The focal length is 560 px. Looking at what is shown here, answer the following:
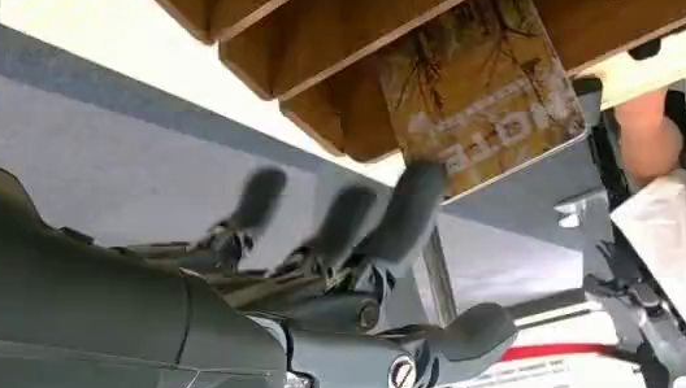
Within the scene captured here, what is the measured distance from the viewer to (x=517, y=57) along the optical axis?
162 mm

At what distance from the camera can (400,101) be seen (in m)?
0.185

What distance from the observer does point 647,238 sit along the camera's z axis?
33.99 inches

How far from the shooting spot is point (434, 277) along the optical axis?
81.83 inches

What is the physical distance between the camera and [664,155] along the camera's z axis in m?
0.821

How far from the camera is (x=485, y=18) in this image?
0.170m

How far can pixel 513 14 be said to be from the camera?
16.5 centimetres

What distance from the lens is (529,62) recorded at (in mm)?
160

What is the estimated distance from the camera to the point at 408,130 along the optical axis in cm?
18.1
